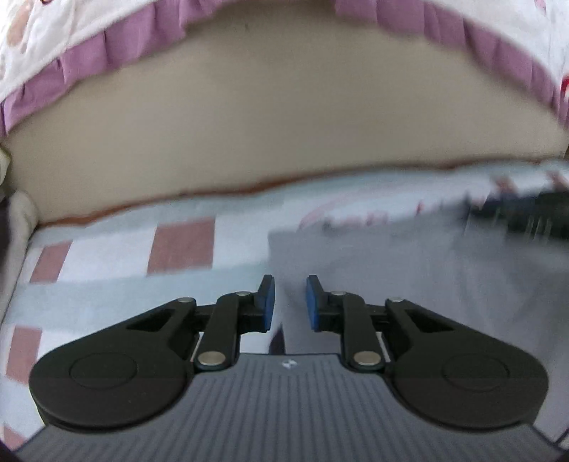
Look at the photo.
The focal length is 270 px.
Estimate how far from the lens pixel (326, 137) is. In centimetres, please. The depth is 27.3 cm.
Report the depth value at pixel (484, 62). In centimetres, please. About 19.8 cm from the camera.
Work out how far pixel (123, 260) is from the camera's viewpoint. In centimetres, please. 23.9 cm from the camera.
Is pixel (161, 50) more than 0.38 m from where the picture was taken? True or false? False
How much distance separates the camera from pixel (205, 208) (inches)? The depth is 11.3 in.
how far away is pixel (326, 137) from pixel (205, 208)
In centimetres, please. ~15.4 cm
